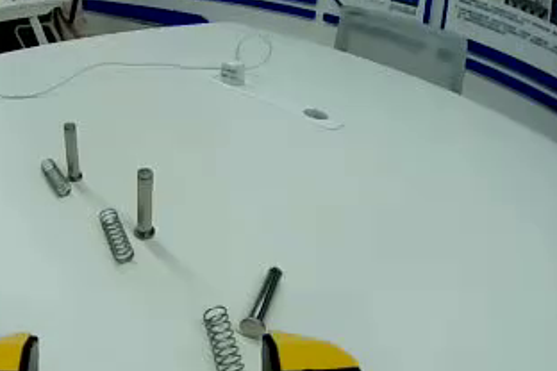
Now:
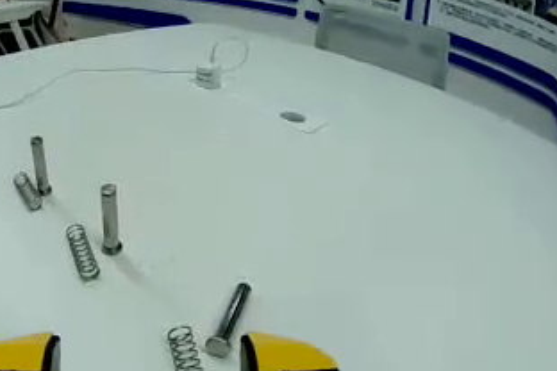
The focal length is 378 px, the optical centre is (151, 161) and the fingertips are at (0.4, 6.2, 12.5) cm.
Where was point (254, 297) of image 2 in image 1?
[284, 283]
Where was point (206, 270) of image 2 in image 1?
[237, 255]
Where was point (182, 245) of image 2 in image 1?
[213, 231]
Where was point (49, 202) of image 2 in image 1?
[78, 188]
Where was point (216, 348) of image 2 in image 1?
[251, 329]
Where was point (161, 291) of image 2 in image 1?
[194, 275]
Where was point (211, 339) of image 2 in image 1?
[246, 320]
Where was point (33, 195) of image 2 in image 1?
[61, 181]
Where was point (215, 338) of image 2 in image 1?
[249, 318]
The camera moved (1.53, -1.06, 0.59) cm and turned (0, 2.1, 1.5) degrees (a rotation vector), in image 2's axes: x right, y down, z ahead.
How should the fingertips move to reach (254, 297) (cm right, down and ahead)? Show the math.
Same point in image 1: (284, 283)
Lens distortion: significant, but it mostly cancels in the depth
With the camera's turn undone = (284, 283) rotated by (0, -2.1, -1.5) degrees = (272, 278)
Disparity in y = 278 - 297 = -19 px
Pixels from centre = 278 - 161 = 117 px
Depth = (focal length * move down - pixels from centre * move ahead) / disparity = (378 * (-1.06) - 117 * 0.59) / (-19) = (-400.68 - 69.03) / (-19) = -469.71 / (-19) = 24.7 cm
Right of the camera ≈ 7.3 cm
Down from the camera ≈ 9.6 cm
Offset = (right, down, depth) - fingertips = (7.3, 9.6, 24.7) - (0.4, 6.2, 12.5) = (6.9, 3.4, 12.2) cm
If I closed now, would that point be between the fingertips? no
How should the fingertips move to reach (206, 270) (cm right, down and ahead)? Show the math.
Same point in image 1: (237, 255)
Lens distortion: too large to triangulate
Depth by eye ≈ 27.2 cm
Right of the camera ≈ 4.1 cm
Down from the camera ≈ 8.1 cm
Offset = (right, down, depth) - fingertips = (4.1, 8.1, 27.2) - (0.4, 6.2, 12.5) = (3.7, 1.9, 14.7) cm
If I closed now, would that point be between the fingertips? no
